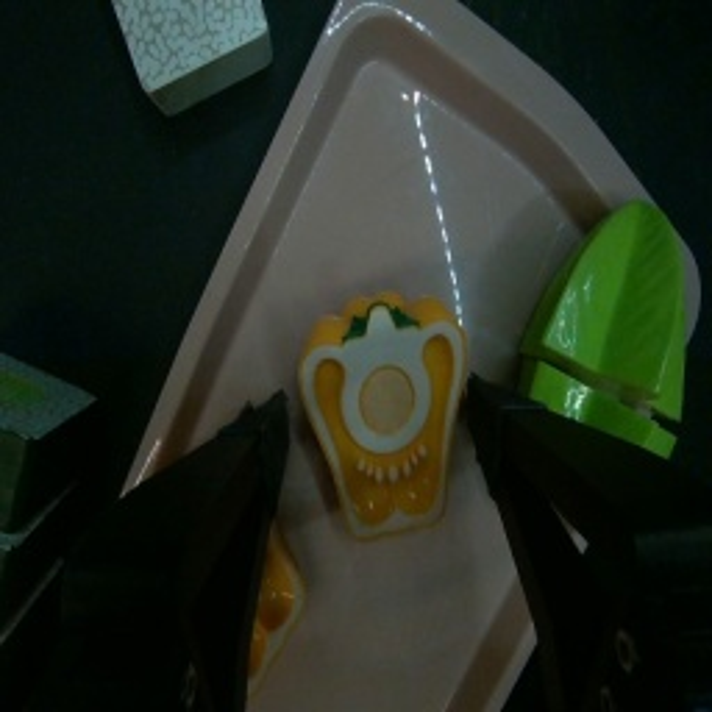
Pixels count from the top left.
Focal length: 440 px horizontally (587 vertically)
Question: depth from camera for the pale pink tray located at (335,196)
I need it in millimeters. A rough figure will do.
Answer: I'd estimate 149 mm.

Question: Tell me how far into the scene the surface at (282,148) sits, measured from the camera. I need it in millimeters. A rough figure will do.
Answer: I'd say 137 mm.

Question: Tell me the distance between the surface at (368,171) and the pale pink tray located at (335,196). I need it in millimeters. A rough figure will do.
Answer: Best guess: 13 mm.

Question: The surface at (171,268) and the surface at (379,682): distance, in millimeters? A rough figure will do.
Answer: roughly 139 mm

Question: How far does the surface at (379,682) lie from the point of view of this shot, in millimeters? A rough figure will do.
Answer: It's about 168 mm away.

